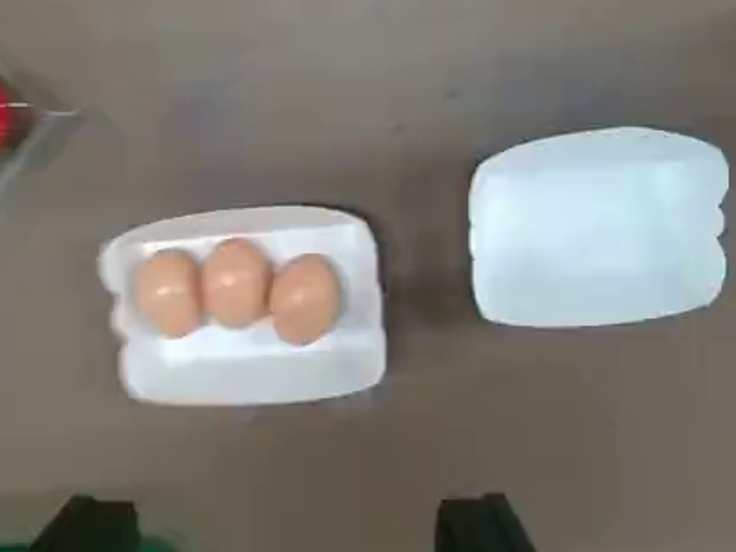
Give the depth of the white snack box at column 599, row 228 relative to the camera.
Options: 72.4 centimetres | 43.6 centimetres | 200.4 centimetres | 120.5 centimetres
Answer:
43.6 centimetres
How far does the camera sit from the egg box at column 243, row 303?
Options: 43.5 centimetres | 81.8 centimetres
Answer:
43.5 centimetres
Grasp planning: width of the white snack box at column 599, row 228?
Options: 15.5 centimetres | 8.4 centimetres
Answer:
15.5 centimetres
